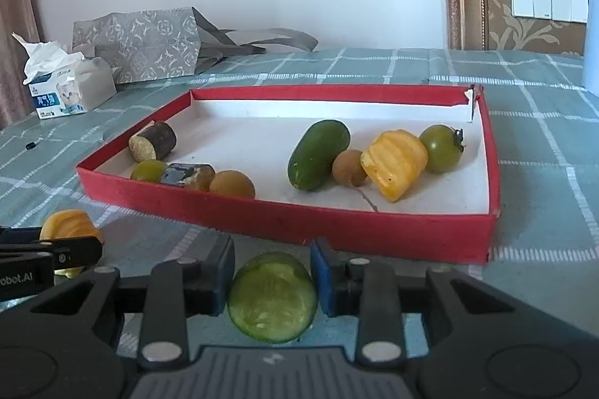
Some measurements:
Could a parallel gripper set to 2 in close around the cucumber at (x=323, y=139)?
yep

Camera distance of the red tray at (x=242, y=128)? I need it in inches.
15.1 in

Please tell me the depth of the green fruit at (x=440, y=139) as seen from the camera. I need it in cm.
24.2 cm

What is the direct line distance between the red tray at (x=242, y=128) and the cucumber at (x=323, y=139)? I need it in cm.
12.9 cm

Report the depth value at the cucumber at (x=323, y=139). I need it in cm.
27.6 cm

